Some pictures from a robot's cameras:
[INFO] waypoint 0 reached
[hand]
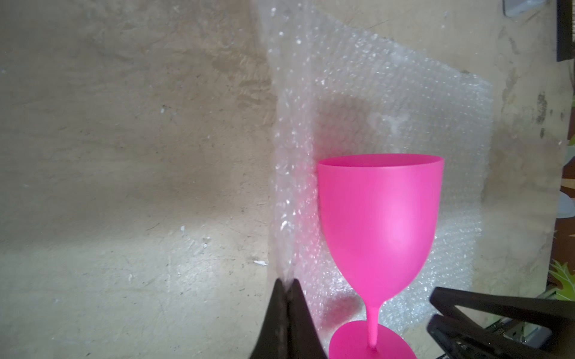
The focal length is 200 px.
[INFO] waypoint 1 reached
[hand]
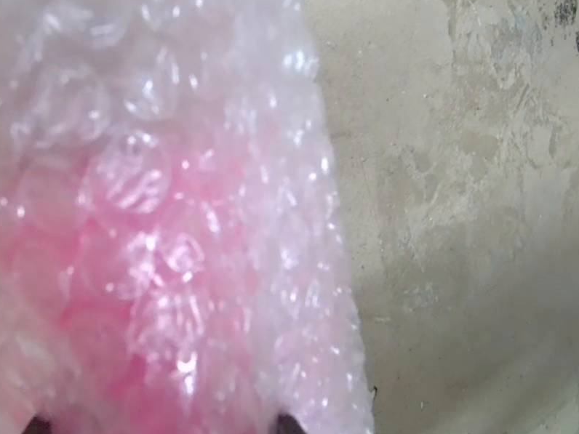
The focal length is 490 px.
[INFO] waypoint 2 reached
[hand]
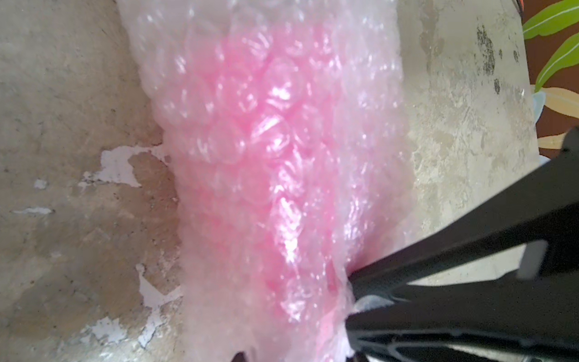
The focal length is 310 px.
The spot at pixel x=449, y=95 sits 31.3 cm from the camera.
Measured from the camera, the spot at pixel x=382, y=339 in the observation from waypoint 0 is 17.3 cm away.
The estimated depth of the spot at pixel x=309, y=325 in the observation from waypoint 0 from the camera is 6.7 cm.
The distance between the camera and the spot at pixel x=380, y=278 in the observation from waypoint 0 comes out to 14.8 cm.
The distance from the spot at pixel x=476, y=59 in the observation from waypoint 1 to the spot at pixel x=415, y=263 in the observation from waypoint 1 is 12.8 cm.
